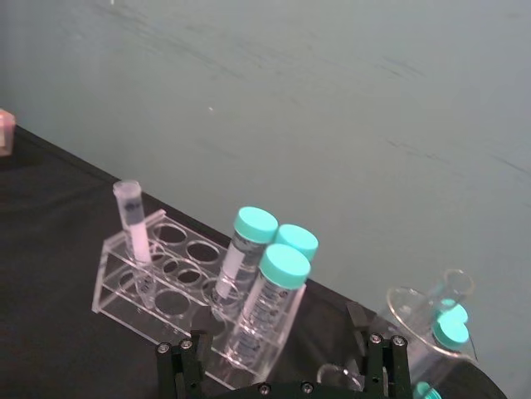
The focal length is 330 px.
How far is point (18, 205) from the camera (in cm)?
35.4
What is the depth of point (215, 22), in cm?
71.1
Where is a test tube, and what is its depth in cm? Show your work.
Position in the image: (128, 191)
Endpoints: (127, 246), (148, 241)
Size in pixels = √((148 − 127)² + (246 − 241)²) = 22 px
Physical size ≈ 1.6 cm
Distance from the camera = focal length × physical size ÷ size in pixels = 330 × 1.6 ÷ 22 = 24.0 cm
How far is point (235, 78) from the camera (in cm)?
73.8
